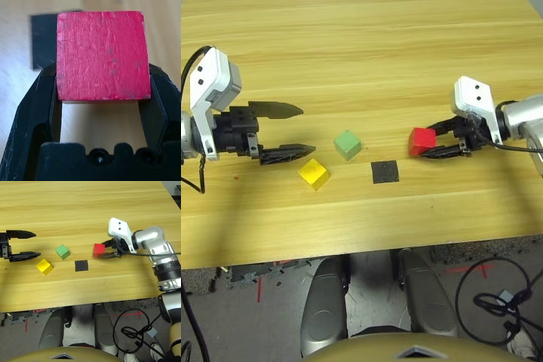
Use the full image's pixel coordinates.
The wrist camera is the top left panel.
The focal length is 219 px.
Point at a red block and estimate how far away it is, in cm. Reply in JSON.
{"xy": [102, 53], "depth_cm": 9.6}
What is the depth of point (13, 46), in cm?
18.4
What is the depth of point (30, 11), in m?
0.196
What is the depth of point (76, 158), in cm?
6.0
